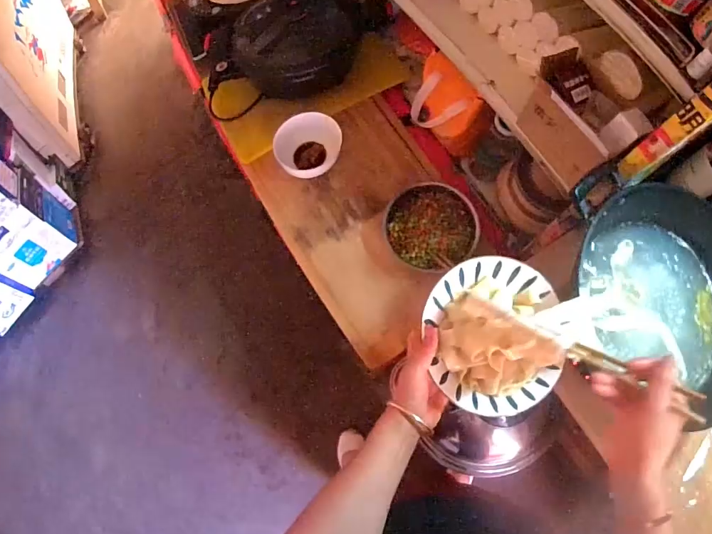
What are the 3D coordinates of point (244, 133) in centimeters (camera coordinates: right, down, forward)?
(-29.7, -33.1, 104.9)

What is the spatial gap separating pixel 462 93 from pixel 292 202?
44.1 cm

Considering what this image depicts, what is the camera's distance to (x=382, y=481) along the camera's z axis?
40.7 centimetres

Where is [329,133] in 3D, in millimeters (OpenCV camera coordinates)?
(-72, -296, 963)

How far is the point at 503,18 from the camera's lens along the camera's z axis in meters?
0.74

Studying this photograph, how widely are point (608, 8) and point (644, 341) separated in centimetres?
49.3

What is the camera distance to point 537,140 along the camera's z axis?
0.68 m

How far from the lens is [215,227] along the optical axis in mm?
1566

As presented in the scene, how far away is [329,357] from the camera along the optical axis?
1.45 m

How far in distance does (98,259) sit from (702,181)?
194.4 cm

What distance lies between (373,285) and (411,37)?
2.213 ft

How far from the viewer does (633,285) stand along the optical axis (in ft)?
1.89

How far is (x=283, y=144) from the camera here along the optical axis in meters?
0.97

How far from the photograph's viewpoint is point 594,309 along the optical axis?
0.56 metres

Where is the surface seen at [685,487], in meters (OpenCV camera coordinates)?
(0.599, 0.419, 0.577)

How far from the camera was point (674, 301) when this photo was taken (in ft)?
1.86
